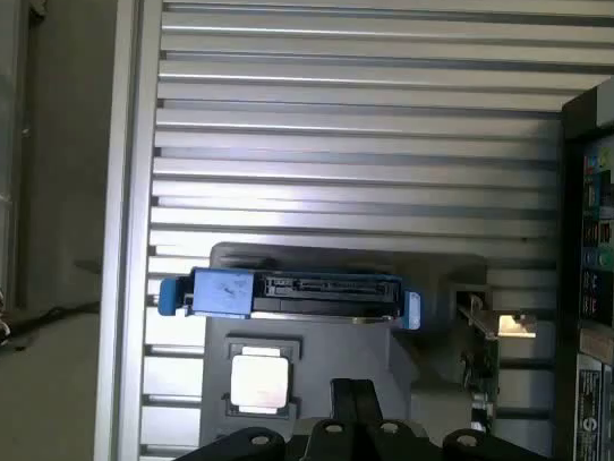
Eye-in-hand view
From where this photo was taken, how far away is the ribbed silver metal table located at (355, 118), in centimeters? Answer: 35.7 cm.
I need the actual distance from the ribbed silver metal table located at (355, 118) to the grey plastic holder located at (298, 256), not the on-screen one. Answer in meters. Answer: 0.120 m.
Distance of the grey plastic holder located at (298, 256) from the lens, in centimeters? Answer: 35.5 cm.
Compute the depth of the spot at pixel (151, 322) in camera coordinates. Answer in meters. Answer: 0.360 m.
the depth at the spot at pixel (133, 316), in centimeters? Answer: 36.0 cm.
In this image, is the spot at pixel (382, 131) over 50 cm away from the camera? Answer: No.
